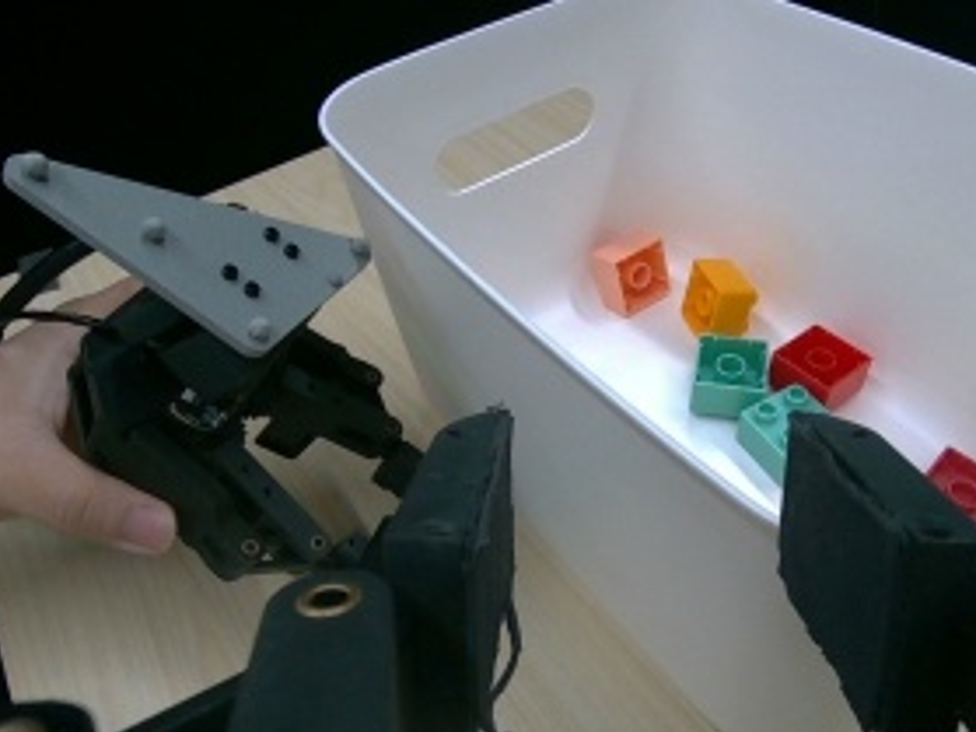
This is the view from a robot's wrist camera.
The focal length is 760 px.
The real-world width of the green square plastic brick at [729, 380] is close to 3.1 cm.
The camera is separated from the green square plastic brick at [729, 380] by 33.4 cm.
